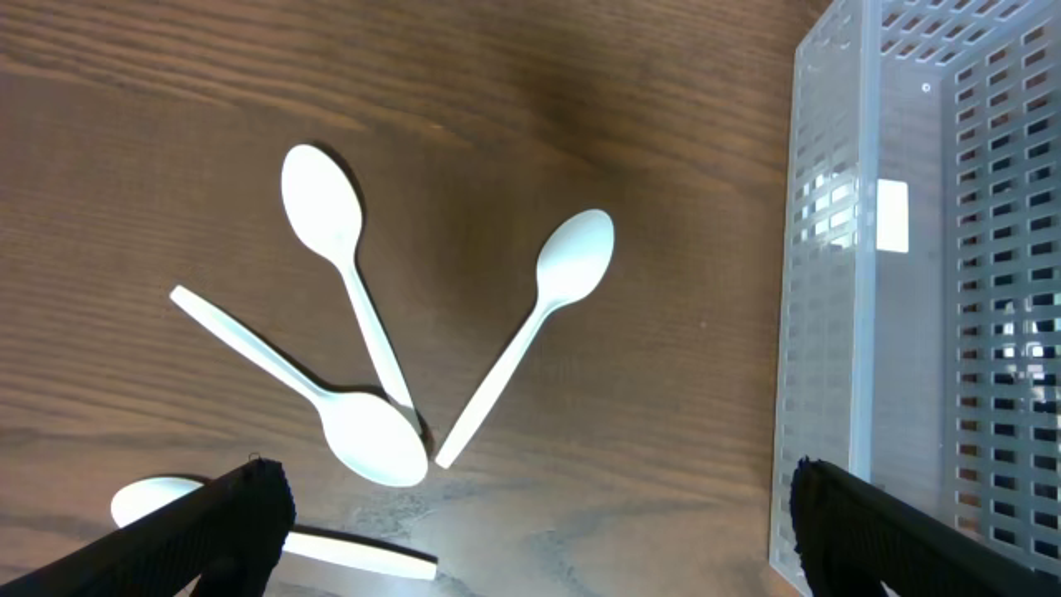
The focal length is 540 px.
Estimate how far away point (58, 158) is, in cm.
29.3
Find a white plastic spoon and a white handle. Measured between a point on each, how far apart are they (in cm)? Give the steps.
White plastic spoon: pixel (576, 251), depth ≈ 30.9 cm
White handle: pixel (494, 380), depth ≈ 29.9 cm
Difference in the image plane ≈ 8.6 cm
Depth difference = 30.9 - 29.9 = 1.0 cm
Total distance = √(difference in the image plane² + depth difference²) = √(8.6² + 1.0²) = 8.7 cm
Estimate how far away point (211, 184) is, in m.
0.299
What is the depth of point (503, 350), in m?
0.302
